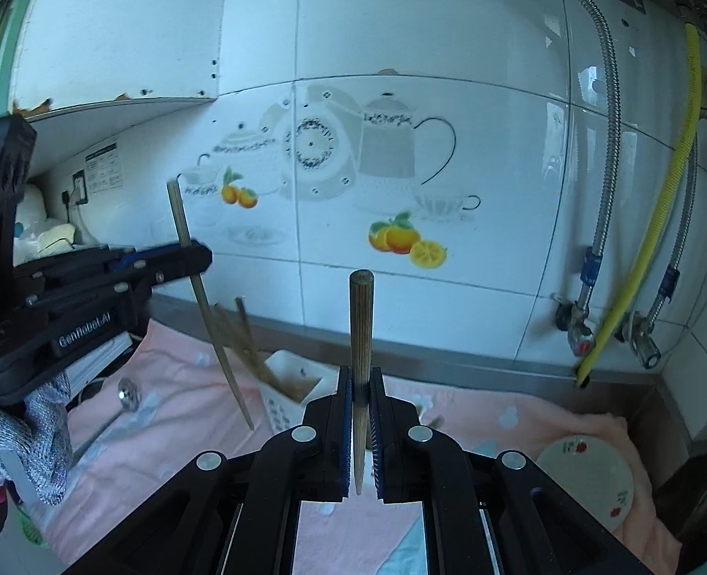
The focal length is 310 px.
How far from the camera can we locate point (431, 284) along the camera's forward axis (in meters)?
0.388

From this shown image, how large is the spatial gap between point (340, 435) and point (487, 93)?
13.82 inches

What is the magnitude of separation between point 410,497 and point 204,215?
0.484m

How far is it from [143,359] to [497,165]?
710mm

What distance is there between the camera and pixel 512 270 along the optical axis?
1.137 feet

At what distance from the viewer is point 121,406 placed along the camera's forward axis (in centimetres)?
41.2

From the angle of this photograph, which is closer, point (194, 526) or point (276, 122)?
point (194, 526)

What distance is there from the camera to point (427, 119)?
0.298 metres

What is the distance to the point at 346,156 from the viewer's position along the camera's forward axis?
34.3 centimetres

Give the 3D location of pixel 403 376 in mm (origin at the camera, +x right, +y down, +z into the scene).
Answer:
(75, 131, 433)

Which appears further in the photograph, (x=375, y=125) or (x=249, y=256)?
(x=249, y=256)

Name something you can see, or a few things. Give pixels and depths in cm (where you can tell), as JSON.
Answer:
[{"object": "pink cloth", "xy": [174, 438], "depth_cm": 37.9}, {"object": "metal ladle", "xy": [127, 396], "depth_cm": 41.3}, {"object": "white holder", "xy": [290, 398]}]

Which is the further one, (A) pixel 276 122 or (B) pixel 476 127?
(A) pixel 276 122

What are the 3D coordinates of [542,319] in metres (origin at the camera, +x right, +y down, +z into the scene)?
(0.260, 0.042, 0.361)

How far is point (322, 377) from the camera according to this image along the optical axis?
14.27 inches

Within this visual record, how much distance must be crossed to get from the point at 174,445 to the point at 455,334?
461 millimetres

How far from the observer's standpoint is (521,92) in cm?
24.9

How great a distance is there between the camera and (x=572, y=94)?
0.745ft
